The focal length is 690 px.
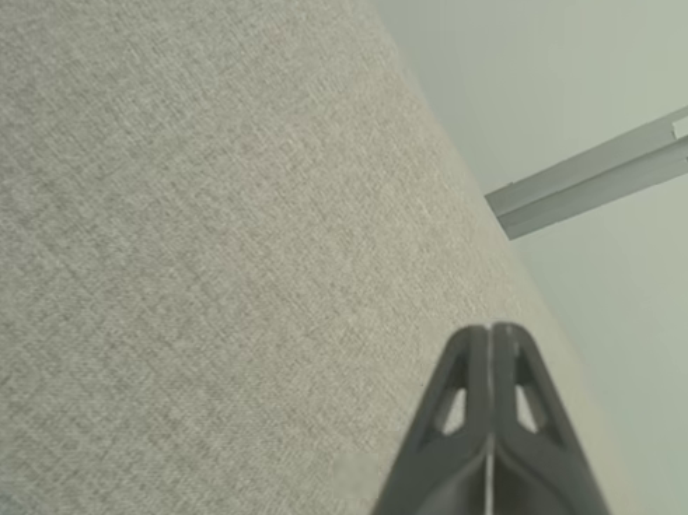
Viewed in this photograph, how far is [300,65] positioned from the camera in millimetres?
290

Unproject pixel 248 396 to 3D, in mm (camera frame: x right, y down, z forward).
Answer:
(-26, 40, 202)

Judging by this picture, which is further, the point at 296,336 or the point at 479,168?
the point at 479,168

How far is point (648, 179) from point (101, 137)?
0.642 meters

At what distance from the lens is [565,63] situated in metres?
0.669

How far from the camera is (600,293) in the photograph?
2.588 feet

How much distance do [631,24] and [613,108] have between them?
83 millimetres

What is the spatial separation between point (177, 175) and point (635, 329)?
28.45 inches

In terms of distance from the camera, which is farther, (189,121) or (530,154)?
(530,154)

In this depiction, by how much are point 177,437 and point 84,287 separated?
0.043 m

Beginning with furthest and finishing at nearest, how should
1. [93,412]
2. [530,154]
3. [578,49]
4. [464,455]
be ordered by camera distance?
1. [530,154]
2. [578,49]
3. [93,412]
4. [464,455]

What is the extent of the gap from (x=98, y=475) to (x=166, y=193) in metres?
0.081

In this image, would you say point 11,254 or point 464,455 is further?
point 11,254

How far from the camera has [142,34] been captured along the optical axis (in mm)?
224

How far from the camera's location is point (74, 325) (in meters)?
0.171

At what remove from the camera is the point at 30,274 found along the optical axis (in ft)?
0.549

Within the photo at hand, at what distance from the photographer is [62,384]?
0.163 meters

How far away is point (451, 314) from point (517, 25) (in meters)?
0.454

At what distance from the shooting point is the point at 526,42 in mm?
672

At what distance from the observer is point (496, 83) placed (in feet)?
2.305

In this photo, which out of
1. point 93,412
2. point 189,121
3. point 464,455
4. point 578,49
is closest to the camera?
point 464,455

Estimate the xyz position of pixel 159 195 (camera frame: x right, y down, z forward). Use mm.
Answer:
(-50, -18, 204)

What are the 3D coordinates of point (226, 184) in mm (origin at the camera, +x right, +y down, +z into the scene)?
(-35, -24, 227)
